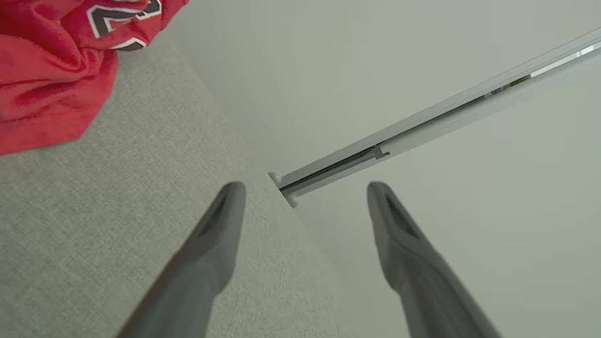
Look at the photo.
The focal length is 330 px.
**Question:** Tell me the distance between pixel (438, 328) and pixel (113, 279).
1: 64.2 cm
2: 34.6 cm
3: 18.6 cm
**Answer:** 3: 18.6 cm

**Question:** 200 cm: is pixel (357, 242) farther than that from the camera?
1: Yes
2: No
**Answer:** 2: No

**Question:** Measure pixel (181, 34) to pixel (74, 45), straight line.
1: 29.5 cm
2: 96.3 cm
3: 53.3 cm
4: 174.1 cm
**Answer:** 3: 53.3 cm

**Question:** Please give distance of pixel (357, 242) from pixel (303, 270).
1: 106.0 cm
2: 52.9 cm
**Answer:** 2: 52.9 cm

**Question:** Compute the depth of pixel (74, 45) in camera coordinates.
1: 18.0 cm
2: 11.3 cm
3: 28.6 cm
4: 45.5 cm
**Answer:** 1: 18.0 cm

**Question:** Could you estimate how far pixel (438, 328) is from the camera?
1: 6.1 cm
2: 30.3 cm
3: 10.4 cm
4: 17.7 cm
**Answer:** 1: 6.1 cm

